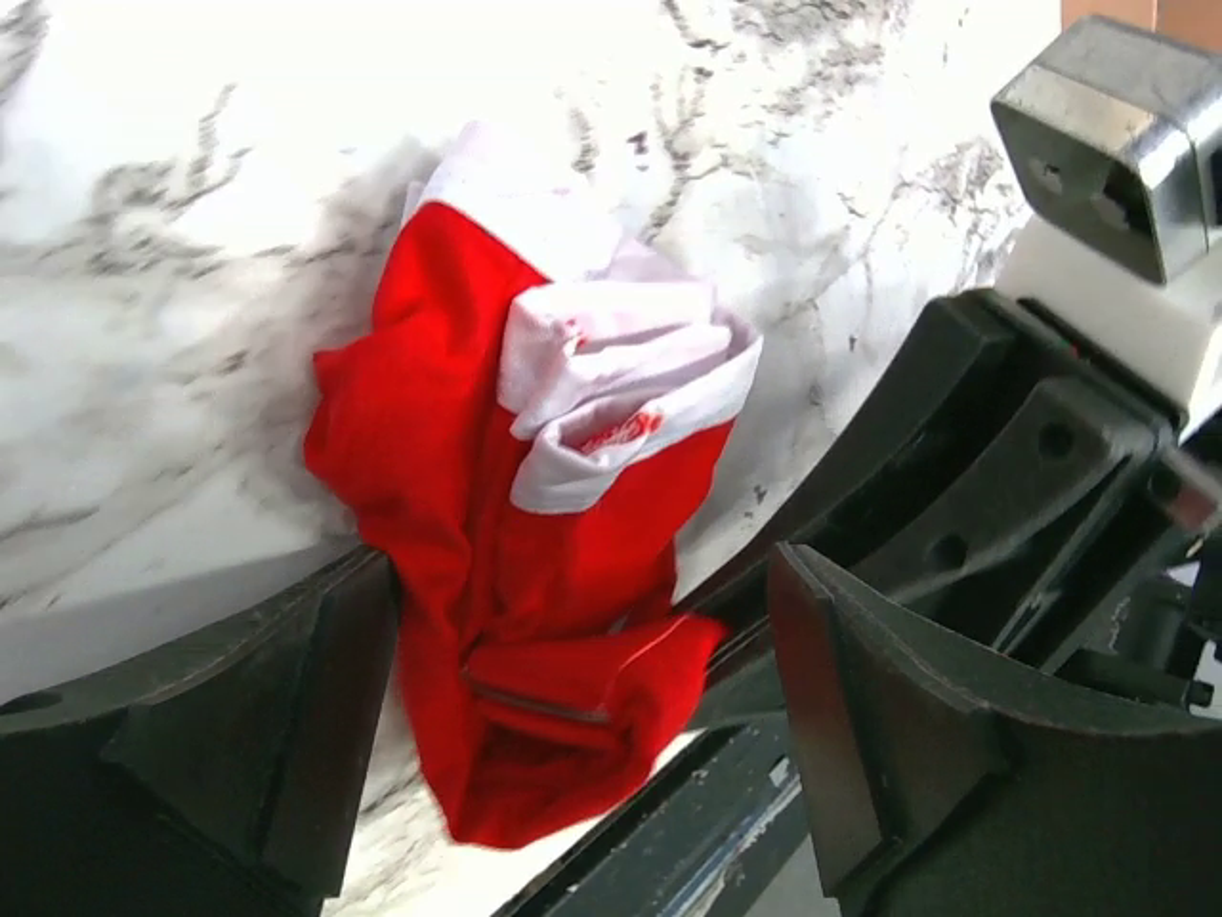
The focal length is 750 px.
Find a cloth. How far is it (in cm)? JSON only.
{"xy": [520, 434], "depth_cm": 14.9}
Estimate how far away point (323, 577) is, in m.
0.120
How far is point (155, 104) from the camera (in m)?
0.107
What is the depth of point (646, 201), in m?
0.191
